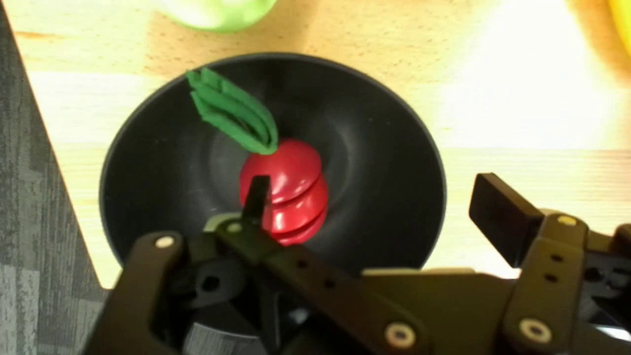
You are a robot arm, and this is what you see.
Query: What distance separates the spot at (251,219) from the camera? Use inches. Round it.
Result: Roughly 5 inches
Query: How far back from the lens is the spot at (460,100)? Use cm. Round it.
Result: Roughly 22 centimeters
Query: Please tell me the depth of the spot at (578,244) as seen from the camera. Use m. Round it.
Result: Roughly 0.10 meters
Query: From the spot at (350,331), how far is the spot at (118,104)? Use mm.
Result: Roughly 189 millimeters
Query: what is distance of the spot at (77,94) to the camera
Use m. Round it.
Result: Roughly 0.20 meters
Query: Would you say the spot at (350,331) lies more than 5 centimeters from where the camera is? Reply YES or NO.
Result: YES
